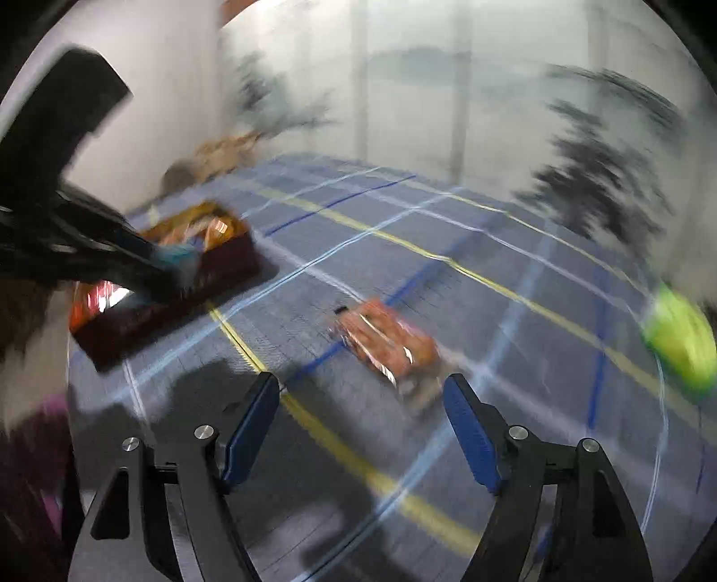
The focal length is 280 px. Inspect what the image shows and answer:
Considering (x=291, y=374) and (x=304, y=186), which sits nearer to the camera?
(x=291, y=374)

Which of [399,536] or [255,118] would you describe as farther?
[255,118]

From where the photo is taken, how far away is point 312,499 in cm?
13.0

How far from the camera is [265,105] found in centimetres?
151.2

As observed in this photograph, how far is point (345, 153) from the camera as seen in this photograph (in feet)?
4.380

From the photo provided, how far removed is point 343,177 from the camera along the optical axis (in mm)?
550

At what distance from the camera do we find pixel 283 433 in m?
0.162

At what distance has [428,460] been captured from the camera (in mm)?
147

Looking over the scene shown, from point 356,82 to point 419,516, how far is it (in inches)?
58.40

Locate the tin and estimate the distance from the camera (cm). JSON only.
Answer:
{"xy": [228, 263], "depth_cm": 26.4}

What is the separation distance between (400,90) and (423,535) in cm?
131.4

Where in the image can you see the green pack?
[681,340]

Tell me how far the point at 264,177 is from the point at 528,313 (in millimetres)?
615

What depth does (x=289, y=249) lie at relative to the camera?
32.9 centimetres

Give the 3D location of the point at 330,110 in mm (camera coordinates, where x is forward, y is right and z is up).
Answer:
(1231, -159, 1054)

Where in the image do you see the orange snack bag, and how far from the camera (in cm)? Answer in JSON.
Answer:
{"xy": [386, 345], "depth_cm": 19.3}

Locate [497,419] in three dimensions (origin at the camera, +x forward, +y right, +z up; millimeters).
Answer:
(75, 45, -38)

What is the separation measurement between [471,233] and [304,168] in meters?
0.463

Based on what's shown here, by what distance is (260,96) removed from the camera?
1.485m
